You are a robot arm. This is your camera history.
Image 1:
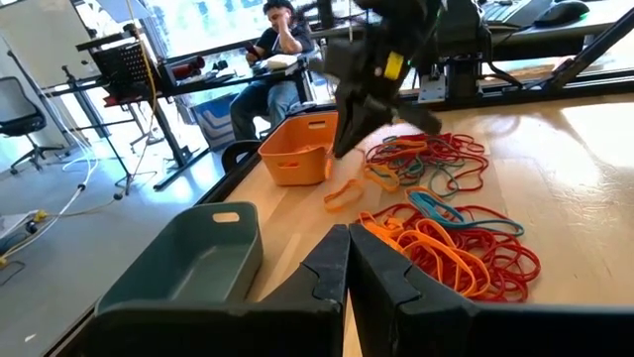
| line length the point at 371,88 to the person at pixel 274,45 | 2.277 meters |
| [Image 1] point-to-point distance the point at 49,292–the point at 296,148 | 1.958 meters |
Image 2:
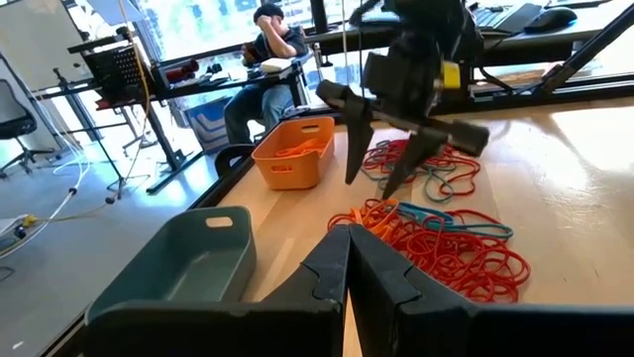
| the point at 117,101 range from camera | 2.195 meters |
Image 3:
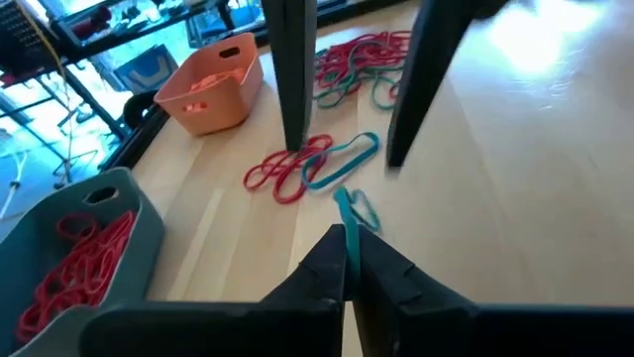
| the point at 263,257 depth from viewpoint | 0.230 meters |
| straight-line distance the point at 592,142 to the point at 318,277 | 0.233 meters |
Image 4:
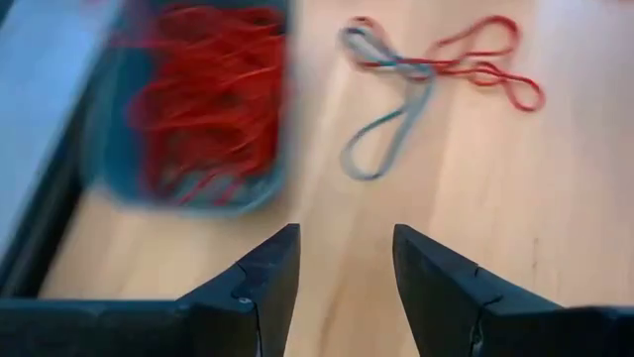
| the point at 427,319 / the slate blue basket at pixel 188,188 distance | 0.177 meters |
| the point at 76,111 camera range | 0.228 meters |
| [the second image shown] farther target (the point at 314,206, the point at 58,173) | the point at 58,173 |
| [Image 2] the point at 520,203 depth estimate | 0.346 meters |
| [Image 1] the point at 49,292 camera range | 1.735 meters |
